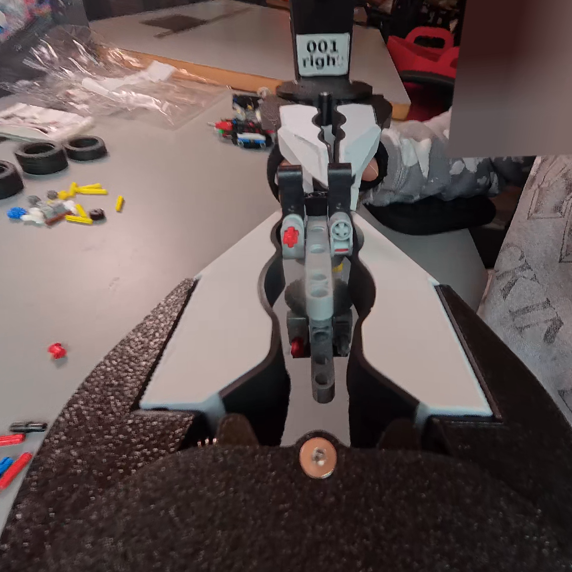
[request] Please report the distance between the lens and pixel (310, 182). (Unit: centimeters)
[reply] I'd say 15.4 cm.
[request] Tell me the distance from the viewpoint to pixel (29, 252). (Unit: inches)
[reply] 11.7 in from the camera.
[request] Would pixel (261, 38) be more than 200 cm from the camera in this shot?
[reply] Nope
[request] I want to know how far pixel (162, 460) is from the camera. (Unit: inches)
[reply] I'd estimate 2.2 in.
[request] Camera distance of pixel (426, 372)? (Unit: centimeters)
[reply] Estimated at 6.9 cm.
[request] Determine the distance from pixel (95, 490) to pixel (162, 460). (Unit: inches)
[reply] 0.5 in or so.
